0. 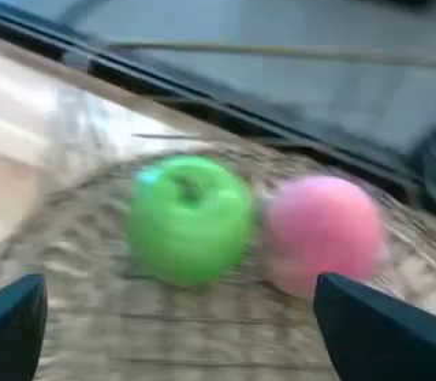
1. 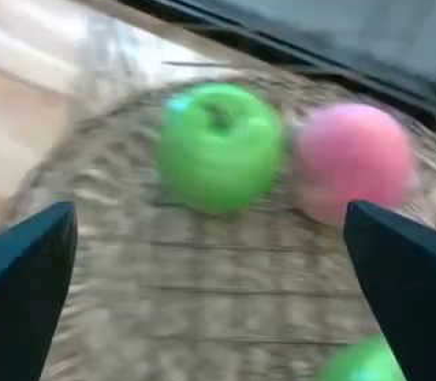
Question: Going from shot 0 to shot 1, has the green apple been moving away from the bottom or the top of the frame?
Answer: the bottom

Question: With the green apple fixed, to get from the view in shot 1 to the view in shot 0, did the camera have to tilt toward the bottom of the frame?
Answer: no

